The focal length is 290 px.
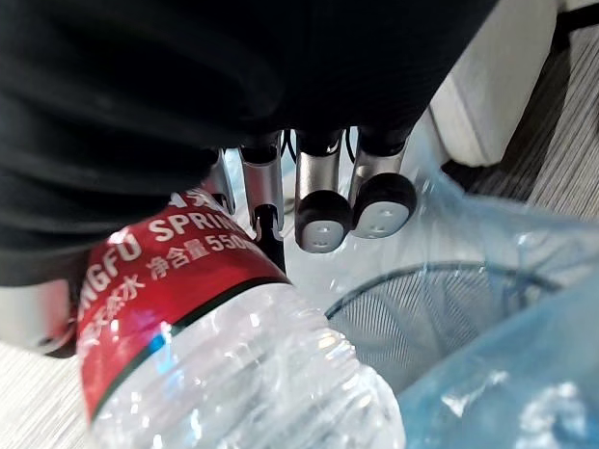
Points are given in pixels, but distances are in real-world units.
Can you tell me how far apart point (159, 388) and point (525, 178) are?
63.0 cm

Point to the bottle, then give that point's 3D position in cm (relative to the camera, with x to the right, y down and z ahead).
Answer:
(232, 357), at (-1.5, 3.0, 6.5)

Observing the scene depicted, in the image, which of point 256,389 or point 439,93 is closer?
point 256,389

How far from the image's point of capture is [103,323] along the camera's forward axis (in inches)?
2.68

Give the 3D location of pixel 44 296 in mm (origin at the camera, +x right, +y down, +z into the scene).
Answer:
(-63, 18, 70)

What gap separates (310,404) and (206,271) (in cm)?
4.0

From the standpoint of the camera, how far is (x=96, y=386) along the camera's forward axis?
0.066 metres

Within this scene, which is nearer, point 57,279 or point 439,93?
point 57,279

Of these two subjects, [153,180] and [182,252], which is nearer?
[153,180]

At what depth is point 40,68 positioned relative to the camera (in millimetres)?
38

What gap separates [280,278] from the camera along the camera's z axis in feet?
0.276

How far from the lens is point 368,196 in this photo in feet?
0.352

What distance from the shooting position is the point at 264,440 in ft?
0.201

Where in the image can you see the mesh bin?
[445,319]

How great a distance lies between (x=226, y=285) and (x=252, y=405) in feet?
0.088

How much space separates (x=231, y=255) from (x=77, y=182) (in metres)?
0.041

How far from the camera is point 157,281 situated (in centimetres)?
7.0

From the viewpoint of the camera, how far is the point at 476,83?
0.380 metres

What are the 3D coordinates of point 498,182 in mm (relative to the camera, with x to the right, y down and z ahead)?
(355, -74, 539)
